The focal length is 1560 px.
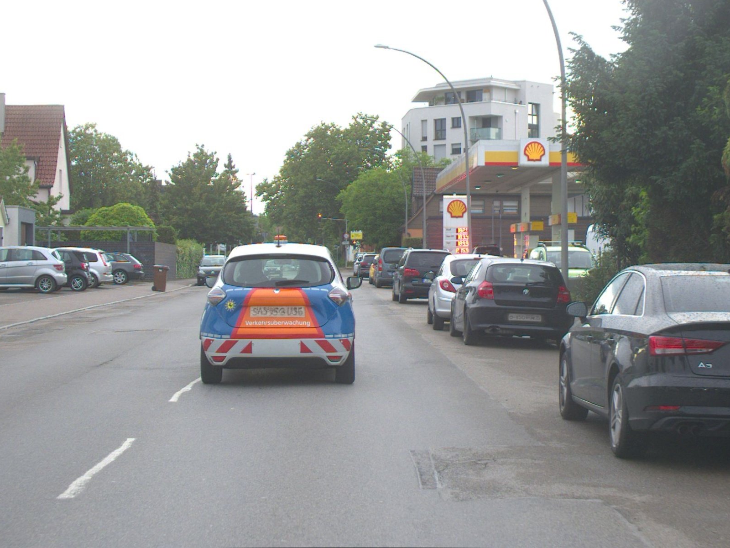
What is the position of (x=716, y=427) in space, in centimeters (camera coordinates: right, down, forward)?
(238, 103, 1061)

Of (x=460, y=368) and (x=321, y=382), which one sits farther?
(x=460, y=368)

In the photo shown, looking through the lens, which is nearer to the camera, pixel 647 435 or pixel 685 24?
pixel 647 435

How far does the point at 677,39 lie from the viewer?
24890mm

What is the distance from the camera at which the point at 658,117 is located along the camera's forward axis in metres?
23.7

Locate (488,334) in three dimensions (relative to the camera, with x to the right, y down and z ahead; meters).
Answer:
(1.94, 0.95, 24.68)

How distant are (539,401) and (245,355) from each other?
122 inches

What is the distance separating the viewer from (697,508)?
9.20 meters

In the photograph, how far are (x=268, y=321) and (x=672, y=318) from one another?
20.5ft

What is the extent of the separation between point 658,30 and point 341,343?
11444 millimetres

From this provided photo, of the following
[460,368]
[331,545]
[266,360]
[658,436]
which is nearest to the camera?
[331,545]

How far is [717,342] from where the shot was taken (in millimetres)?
10512

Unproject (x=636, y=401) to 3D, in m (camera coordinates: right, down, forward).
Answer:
(1.93, 0.90, 11.16)

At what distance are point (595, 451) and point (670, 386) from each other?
4.62 feet

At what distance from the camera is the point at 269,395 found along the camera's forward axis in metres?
15.9

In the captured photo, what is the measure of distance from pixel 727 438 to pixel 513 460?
4.92ft

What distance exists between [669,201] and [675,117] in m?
2.02

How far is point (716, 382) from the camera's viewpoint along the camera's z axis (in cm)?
1049

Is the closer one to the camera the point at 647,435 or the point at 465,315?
the point at 647,435

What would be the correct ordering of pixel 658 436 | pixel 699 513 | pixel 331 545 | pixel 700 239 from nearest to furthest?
1. pixel 331 545
2. pixel 699 513
3. pixel 658 436
4. pixel 700 239

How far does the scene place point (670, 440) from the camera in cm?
1134

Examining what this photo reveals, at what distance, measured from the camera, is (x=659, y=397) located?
1076 cm

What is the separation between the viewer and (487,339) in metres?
24.7
